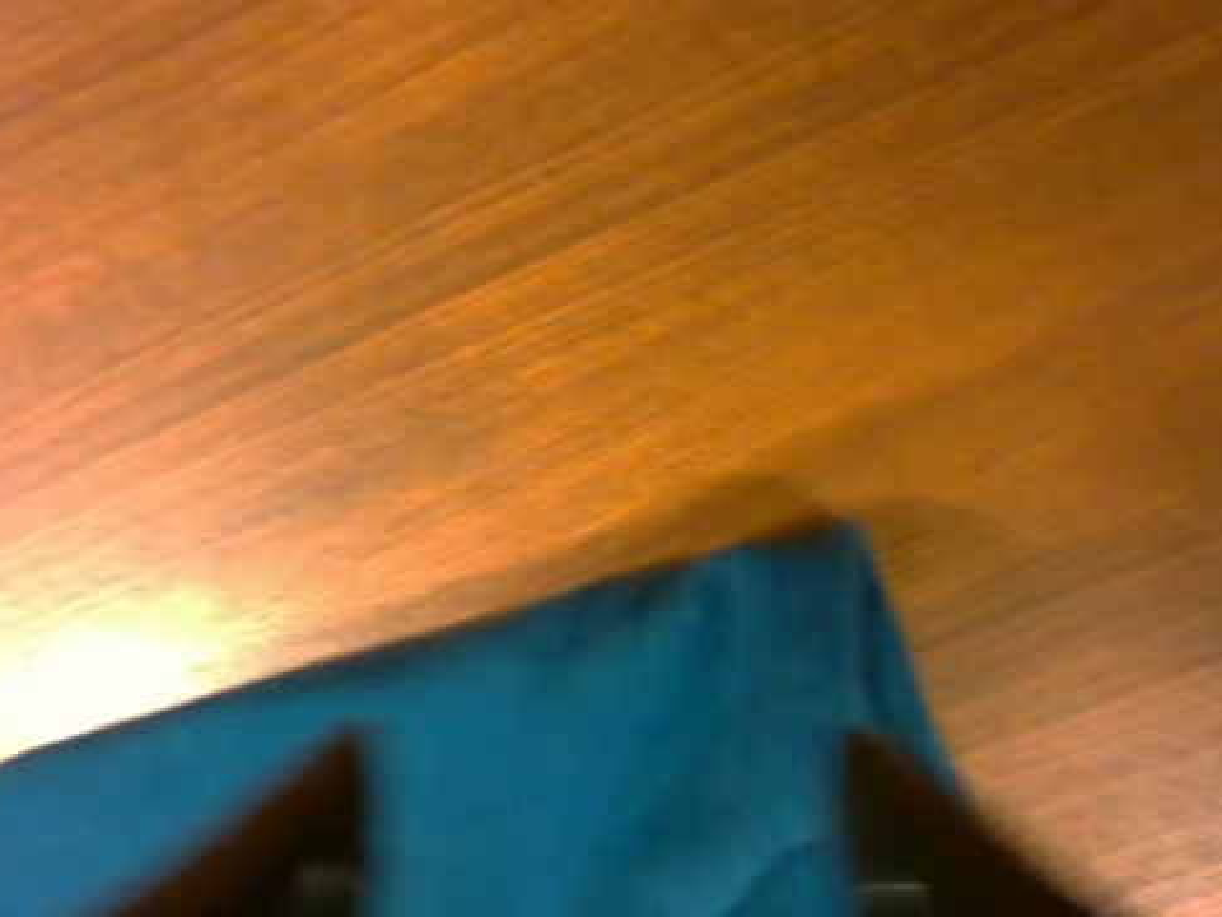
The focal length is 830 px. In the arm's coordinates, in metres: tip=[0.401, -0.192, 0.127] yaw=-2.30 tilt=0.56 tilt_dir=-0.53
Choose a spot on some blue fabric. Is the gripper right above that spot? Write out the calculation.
Blue fabric: at (604, 734)
Going straight down, the gripper lands at: (682, 640)
Gap right in the picture ≈ -0.021 m
Gap up in the picture ≈ -0.027 m
Picture right, in the arm's axes = (cos(yaw), sin(yaw)) = (cos(-2.30), sin(-2.30)) = (-0.666, -0.746)
Picture up, in the arm's axes = (-sin(yaw), cos(yaw)) = (0.746, -0.666)
Move = gap right × picture right + gap up × picture up = -0.021 × (-0.666, -0.746) + (-0.027) × (0.746, -0.666) = (-0.006, 0.034) m
Target = tip + move = (0.401, -0.192) + (-0.006, 0.034) = (0.395, -0.158) m
Length of the move = √((-0.006)² + 0.034²) = 0.035 m
Lined up (within 0.02 m)? 0.035 ≥ 0.02, so no
